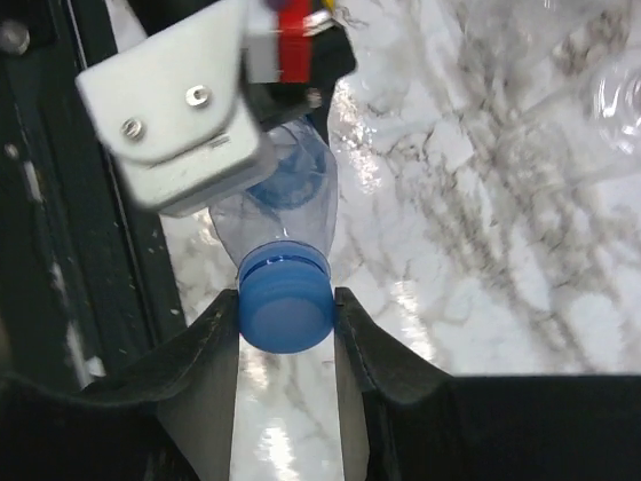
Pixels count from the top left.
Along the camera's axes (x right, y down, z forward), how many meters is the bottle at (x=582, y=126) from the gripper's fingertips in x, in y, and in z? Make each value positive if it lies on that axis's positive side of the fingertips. (0.237, -0.113, 0.224)
